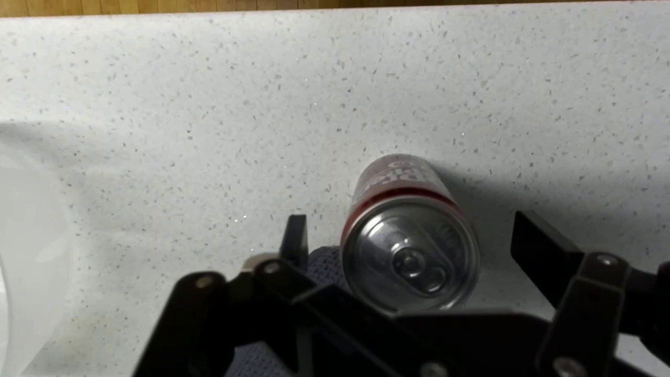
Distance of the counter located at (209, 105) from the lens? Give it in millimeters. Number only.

262

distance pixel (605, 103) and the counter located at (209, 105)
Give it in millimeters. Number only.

255

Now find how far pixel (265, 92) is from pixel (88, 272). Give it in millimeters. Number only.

193

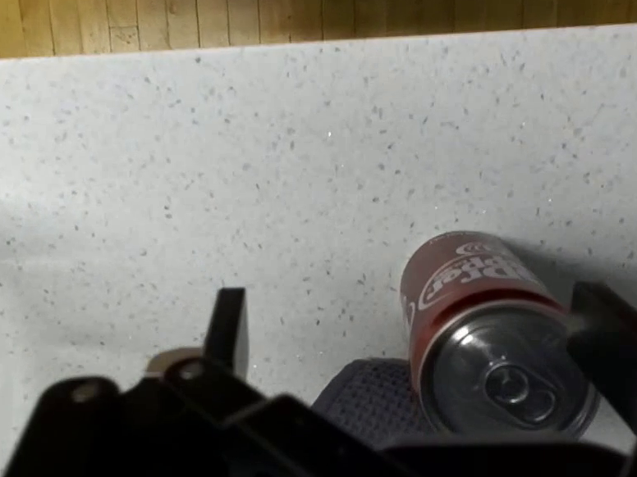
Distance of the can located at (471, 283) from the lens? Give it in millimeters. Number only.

224

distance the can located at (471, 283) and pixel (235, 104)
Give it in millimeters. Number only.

143

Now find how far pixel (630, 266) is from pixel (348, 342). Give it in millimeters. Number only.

139

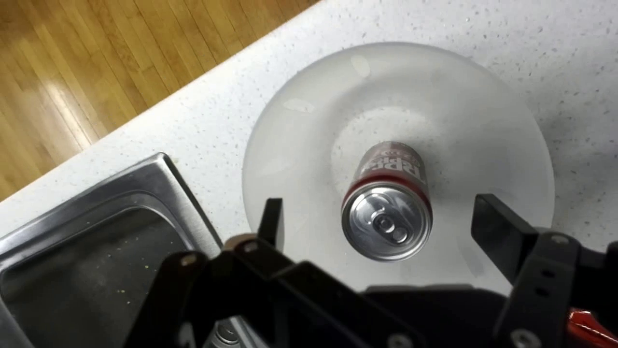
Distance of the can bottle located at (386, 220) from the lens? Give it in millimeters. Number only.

196

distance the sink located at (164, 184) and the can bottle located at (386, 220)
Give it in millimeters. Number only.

262

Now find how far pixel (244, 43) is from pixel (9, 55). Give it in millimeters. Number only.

1015

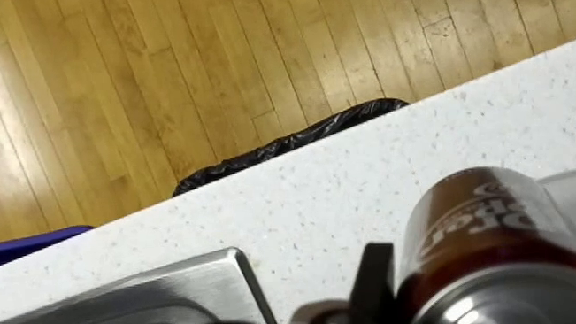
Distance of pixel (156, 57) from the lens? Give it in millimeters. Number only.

1466

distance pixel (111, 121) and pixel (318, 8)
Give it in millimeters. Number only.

555

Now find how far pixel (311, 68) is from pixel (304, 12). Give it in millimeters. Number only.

108

